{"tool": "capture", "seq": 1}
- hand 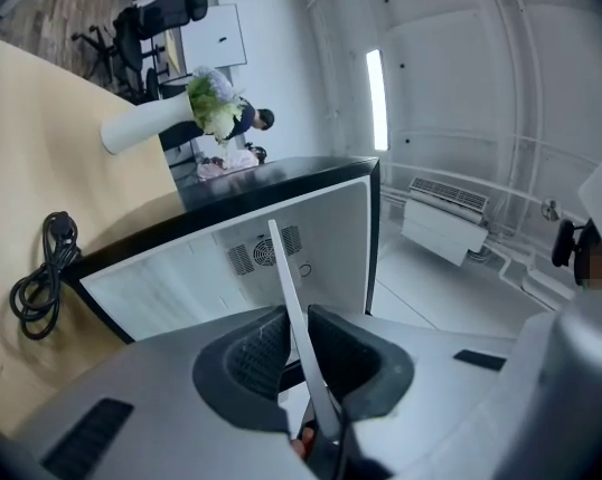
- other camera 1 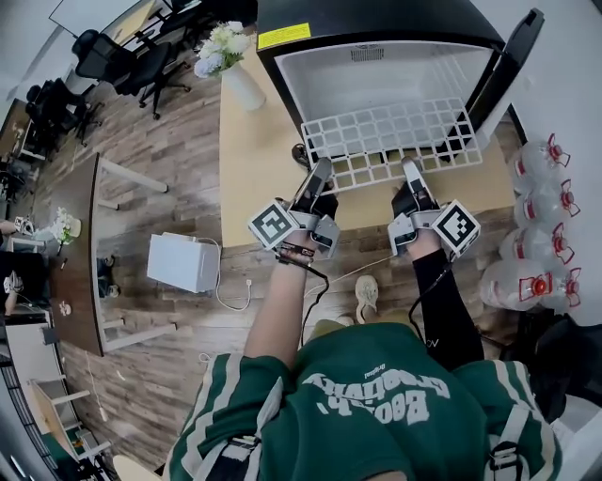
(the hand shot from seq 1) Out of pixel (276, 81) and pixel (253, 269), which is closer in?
pixel (253, 269)
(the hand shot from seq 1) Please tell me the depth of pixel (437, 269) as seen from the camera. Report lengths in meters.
1.79 m
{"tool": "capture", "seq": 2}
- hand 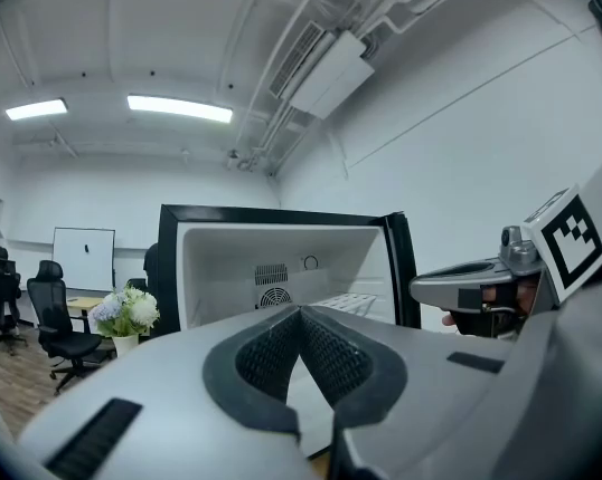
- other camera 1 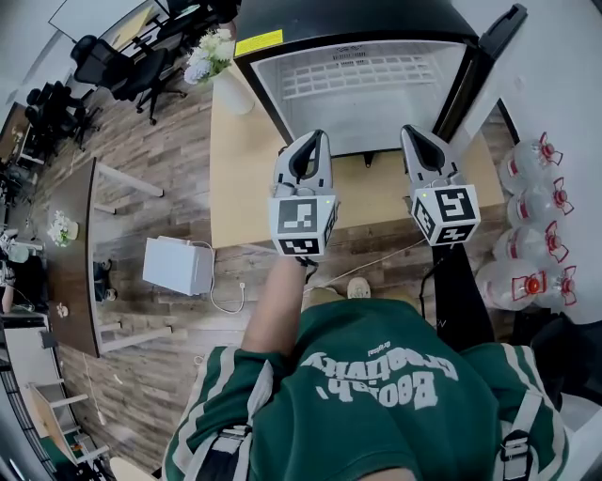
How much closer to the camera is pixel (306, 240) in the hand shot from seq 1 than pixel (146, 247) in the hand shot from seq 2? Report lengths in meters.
1.52 m
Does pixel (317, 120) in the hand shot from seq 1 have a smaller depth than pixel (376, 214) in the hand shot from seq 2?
nope
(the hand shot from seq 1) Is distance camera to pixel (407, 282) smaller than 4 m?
yep
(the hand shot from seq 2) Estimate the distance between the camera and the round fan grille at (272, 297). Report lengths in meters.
0.41 m
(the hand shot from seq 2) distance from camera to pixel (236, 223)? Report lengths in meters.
0.21 m
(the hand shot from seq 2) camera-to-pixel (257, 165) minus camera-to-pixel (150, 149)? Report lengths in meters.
1.15 m
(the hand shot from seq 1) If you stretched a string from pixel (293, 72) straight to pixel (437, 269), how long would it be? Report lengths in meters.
3.63 m
